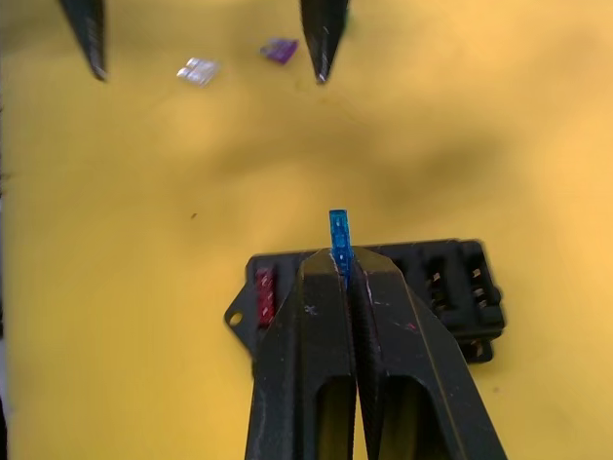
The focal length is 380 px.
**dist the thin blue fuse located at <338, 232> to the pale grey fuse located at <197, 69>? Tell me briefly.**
Just about 165 mm.

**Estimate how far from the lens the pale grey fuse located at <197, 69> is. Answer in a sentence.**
The camera is 218 mm from the pale grey fuse located at <197, 69>.

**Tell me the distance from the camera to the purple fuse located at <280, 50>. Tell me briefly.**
Roughly 221 mm from the viewpoint.

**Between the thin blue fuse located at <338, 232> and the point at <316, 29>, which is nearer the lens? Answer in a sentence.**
The thin blue fuse located at <338, 232> is the nearer one.

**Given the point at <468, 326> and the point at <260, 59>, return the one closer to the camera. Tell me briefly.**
The point at <468, 326>, by the look of it.

